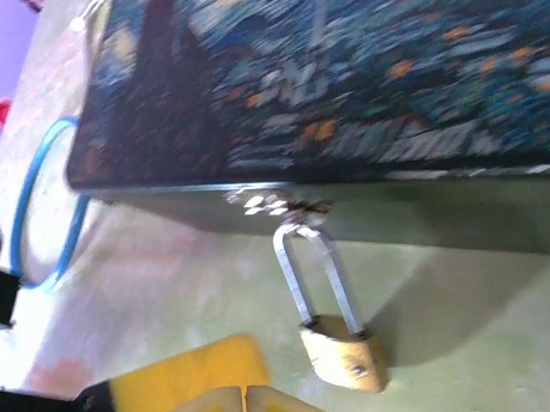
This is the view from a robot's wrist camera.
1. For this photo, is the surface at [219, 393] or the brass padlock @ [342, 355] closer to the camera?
surface at [219, 393]
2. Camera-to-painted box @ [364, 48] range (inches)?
4.9
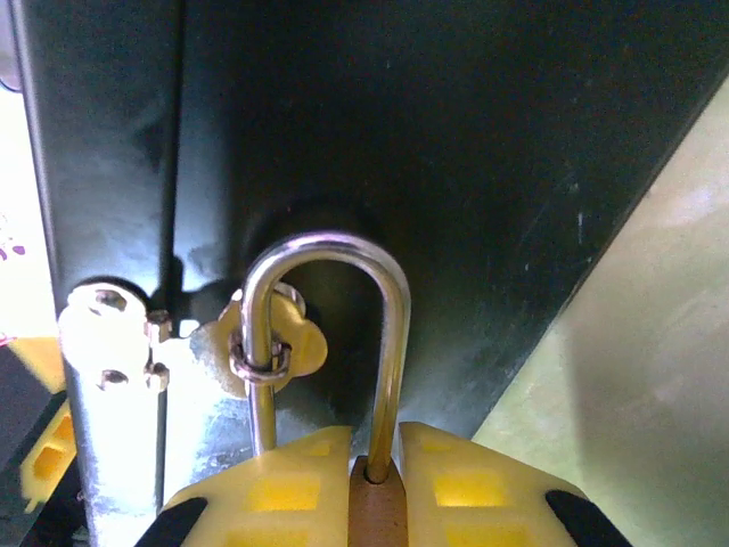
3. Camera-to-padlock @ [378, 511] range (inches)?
3.1
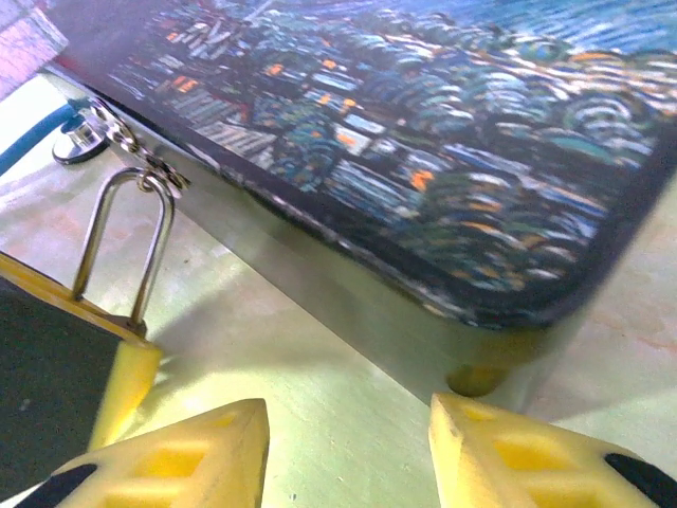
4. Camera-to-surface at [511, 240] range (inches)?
2.4
